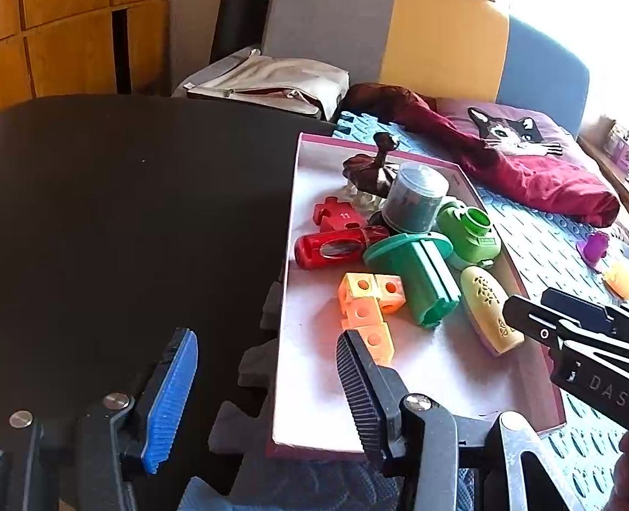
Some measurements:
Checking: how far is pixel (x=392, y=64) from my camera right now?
86.8 centimetres.
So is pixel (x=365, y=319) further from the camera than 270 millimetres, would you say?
No.
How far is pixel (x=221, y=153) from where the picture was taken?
37.4 centimetres.
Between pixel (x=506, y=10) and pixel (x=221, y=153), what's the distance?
104.9 centimetres.
